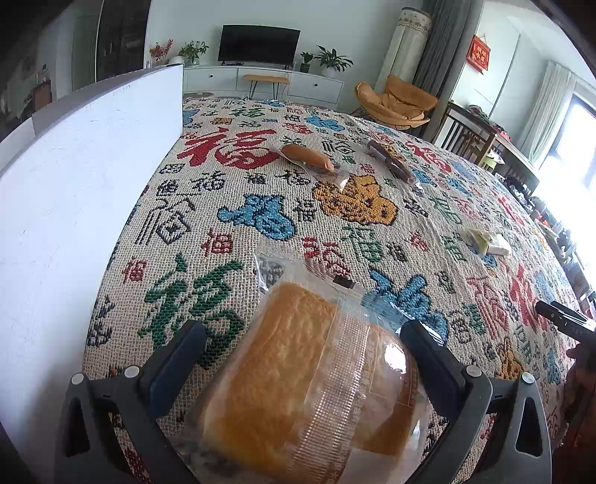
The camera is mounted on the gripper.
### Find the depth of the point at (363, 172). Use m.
About 0.258 m from the camera.

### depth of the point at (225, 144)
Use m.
Looks like 0.238 m.

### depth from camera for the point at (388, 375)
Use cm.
Depth: 7.6 cm.

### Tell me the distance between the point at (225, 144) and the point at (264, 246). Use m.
0.166 m or so.

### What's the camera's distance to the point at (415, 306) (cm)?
Approximately 14.8 cm.

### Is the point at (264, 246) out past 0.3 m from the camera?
Nope.

